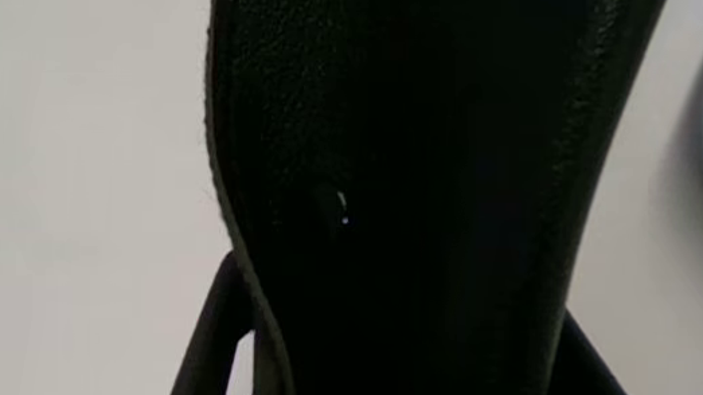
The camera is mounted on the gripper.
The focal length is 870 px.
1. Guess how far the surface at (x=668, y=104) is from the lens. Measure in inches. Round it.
Around 11 in.
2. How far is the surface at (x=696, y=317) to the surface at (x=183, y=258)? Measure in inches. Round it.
Around 6 in.
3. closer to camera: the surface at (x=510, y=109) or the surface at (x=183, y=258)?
The surface at (x=510, y=109).
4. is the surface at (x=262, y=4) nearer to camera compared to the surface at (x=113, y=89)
Yes.
